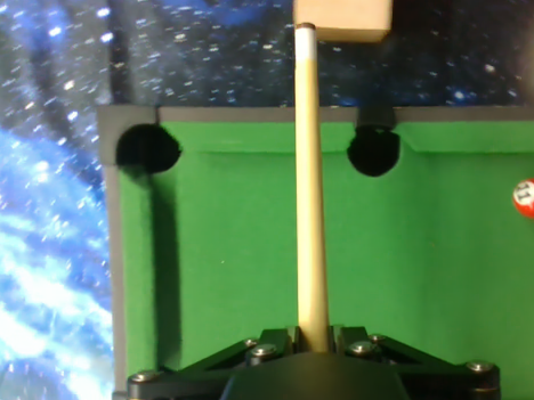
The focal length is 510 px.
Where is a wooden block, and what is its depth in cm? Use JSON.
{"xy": [348, 16], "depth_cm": 31.9}
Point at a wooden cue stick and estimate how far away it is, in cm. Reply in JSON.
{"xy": [313, 308], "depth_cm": 16.7}
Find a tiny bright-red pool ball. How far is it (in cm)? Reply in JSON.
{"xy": [533, 194], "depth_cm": 31.8}
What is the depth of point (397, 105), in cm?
38.5
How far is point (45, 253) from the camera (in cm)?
40.9
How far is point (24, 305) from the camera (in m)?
0.415
